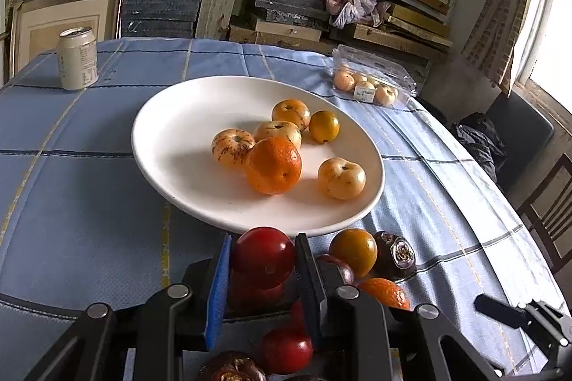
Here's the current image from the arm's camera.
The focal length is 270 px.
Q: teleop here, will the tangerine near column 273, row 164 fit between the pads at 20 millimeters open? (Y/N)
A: N.
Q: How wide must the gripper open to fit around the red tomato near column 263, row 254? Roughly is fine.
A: 28 millimeters.
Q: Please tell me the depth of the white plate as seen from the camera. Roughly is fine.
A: 276 millimeters.
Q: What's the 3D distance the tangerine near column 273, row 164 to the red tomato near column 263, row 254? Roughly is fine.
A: 107 millimeters.
